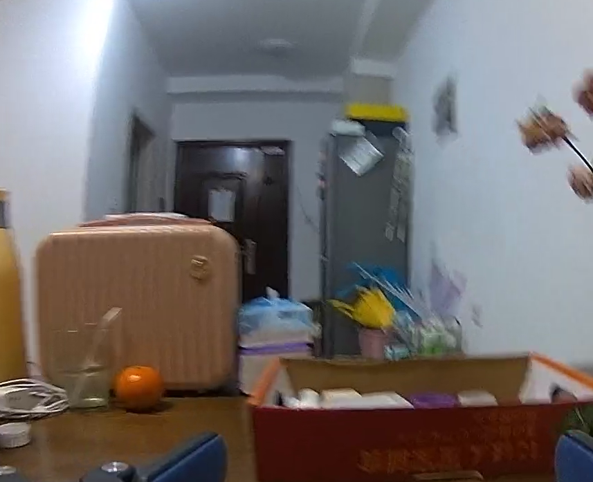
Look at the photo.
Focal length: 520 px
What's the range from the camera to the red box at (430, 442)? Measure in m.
From where the picture was taken, the red box at (430, 442) is about 0.39 m away.
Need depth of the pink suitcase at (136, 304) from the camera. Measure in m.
The distance from the camera to the pink suitcase at (136, 304) comes out to 0.70 m.
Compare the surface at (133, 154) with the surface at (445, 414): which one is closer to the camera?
Of the surface at (133, 154) and the surface at (445, 414), nearest the camera position is the surface at (445, 414).
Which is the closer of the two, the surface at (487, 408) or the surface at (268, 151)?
Comparing how far the surface at (487, 408) and the surface at (268, 151) are from the camera, the nearer is the surface at (487, 408).
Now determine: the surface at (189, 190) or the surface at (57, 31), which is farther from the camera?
Ranking the surface at (189, 190) and the surface at (57, 31) by depth, the farther comes out as the surface at (189, 190).
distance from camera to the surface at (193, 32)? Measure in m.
The photo places the surface at (193, 32) at a depth of 3.88 m.
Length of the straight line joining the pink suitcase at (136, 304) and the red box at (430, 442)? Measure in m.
The vector from the pink suitcase at (136, 304) to the red box at (430, 442) has a length of 0.46 m.
